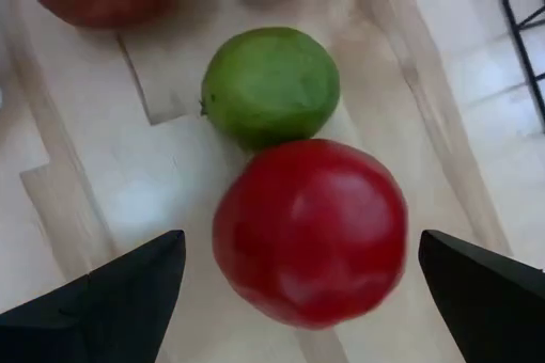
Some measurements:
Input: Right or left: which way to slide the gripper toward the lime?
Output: Left.
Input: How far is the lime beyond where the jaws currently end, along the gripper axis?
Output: 29 millimeters.
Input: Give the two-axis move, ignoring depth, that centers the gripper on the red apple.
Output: Left: 2 millimeters and up: 10 millimeters.
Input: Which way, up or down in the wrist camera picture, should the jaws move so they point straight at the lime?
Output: Up.
